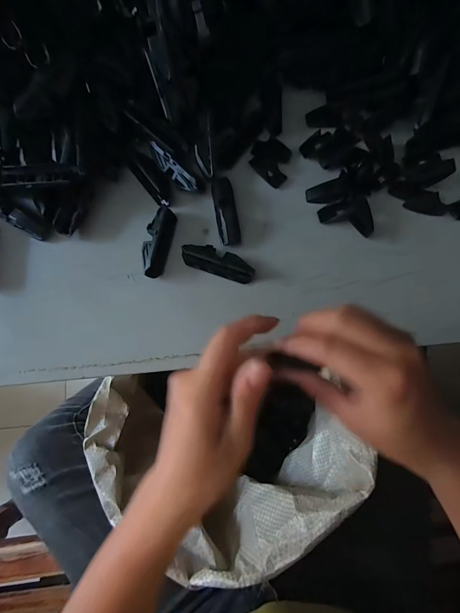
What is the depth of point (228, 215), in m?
0.304
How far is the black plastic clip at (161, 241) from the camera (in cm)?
29.7
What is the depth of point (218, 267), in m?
0.284
